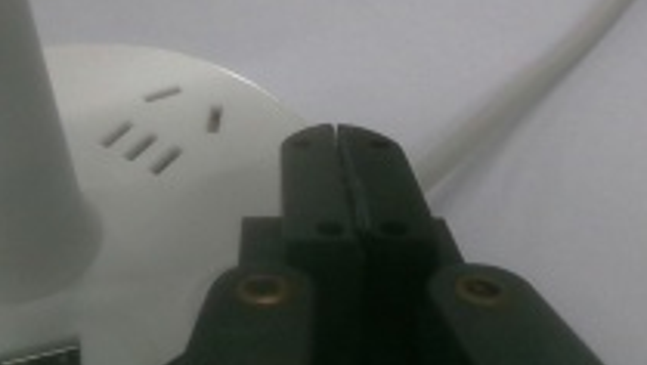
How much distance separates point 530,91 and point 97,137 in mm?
117

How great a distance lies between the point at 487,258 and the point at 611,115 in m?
0.06

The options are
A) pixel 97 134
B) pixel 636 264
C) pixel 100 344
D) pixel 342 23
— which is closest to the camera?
pixel 100 344

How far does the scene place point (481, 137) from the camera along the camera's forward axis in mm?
175

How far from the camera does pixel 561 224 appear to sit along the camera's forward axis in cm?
15.8

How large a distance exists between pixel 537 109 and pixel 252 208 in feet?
0.33

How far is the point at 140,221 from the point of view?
114 millimetres

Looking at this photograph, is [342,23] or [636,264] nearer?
[636,264]

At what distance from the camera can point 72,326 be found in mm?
100

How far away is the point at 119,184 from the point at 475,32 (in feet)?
0.42

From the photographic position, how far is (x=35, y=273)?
4.03 inches

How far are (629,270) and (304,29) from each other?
109mm

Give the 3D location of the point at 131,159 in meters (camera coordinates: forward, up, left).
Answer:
(0.124, 0.004, 0.036)

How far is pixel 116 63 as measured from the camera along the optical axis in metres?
0.14

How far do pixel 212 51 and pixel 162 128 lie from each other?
6.7cm

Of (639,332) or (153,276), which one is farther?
(639,332)

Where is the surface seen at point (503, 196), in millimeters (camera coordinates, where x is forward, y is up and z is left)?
(163, -3, -42)

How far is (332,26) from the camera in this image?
203 millimetres

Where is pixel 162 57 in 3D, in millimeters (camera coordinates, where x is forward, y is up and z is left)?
(145, 28, 36)

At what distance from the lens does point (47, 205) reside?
0.316 feet

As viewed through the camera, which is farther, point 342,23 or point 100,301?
point 342,23

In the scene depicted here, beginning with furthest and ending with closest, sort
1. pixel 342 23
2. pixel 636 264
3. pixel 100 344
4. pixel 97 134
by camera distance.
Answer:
pixel 342 23, pixel 636 264, pixel 97 134, pixel 100 344

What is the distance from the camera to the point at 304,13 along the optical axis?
0.21 m
